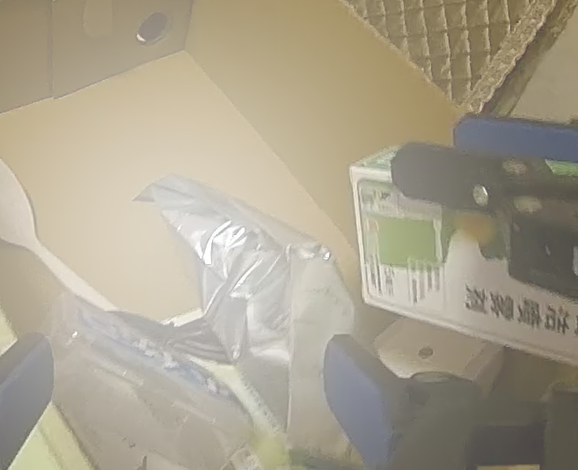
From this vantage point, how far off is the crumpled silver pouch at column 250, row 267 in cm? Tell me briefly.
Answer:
The camera is 27.3 centimeters from the crumpled silver pouch at column 250, row 267.
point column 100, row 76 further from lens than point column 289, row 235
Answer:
yep
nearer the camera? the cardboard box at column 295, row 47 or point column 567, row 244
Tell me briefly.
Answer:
Pretty sure it's point column 567, row 244.
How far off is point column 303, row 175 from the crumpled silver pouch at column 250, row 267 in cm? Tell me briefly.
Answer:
~14.9 centimeters
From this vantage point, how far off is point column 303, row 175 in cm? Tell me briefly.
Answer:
Around 41.1 centimeters.
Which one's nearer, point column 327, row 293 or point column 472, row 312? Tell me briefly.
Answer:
Point column 472, row 312, by the look of it.
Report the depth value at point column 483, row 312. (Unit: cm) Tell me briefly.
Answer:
About 19.8 centimeters.
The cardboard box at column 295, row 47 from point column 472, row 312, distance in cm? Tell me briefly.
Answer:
It comes to 21.5 centimeters.
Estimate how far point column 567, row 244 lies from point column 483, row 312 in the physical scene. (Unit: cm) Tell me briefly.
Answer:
It comes to 6.5 centimeters.
